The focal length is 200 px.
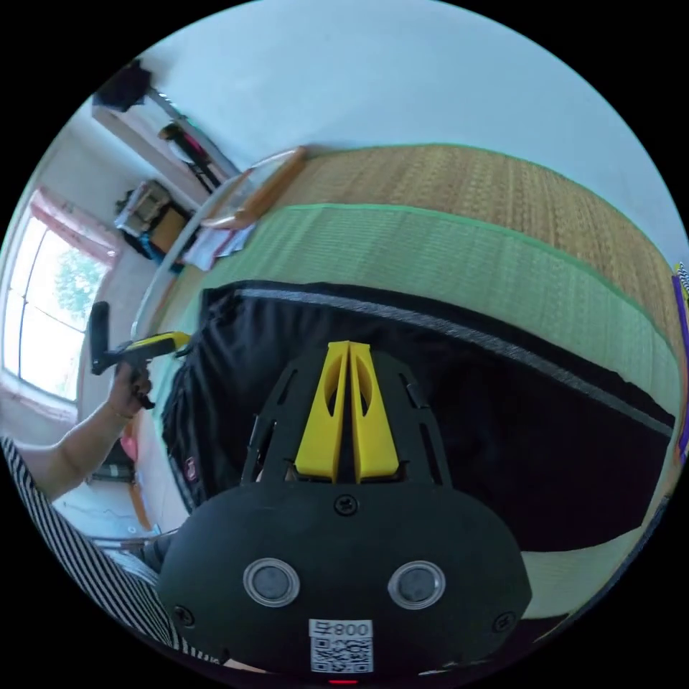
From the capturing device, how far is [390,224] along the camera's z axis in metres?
0.325

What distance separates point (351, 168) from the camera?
437 mm

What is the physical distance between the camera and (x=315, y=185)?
1.552ft

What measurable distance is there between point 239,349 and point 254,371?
71mm

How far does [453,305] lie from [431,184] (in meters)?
0.296

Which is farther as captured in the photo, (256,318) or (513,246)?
(256,318)

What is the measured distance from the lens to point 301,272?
14.83 inches

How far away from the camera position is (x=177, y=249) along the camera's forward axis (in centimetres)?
67.4

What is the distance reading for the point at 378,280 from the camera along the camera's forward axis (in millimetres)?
302

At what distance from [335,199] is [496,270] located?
0.389 meters

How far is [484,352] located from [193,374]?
0.581m

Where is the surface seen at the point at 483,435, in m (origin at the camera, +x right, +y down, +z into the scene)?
(0.154, 0.096, 0.191)

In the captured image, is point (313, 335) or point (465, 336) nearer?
point (465, 336)

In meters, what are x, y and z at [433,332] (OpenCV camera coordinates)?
(0.108, -0.023, 0.247)

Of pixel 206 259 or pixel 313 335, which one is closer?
pixel 313 335

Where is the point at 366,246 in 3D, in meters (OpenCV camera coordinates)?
(0.032, -0.184, 0.330)

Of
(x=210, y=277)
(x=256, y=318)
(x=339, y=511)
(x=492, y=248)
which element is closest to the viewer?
(x=339, y=511)

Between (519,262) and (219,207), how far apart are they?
1.048 m

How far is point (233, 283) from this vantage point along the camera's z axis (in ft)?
1.448

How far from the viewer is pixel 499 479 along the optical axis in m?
0.167

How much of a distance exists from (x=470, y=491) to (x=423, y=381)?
0.484 feet

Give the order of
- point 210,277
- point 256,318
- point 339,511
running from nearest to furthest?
point 339,511 → point 256,318 → point 210,277

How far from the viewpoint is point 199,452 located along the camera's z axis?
0.331 metres
